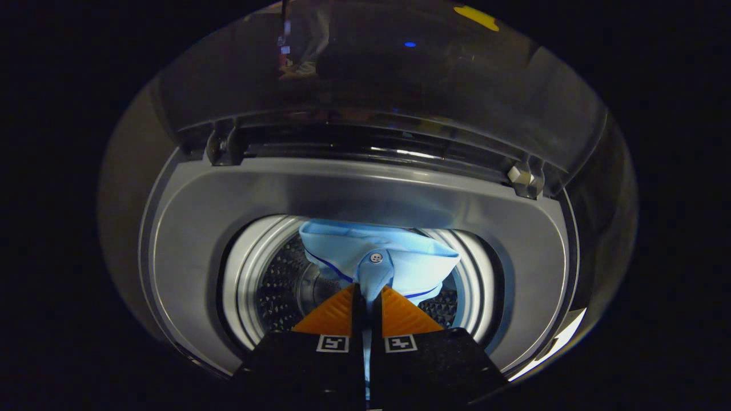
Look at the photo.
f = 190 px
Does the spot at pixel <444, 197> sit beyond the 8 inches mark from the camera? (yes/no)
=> no
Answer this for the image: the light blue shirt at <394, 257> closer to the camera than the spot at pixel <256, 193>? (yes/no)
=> no
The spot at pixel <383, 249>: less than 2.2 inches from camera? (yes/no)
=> no
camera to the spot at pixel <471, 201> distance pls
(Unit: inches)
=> Estimated at 4.1 inches.
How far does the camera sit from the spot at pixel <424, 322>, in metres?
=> 0.082 metres from the camera.
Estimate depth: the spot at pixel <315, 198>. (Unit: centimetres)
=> That's 10.7 centimetres.
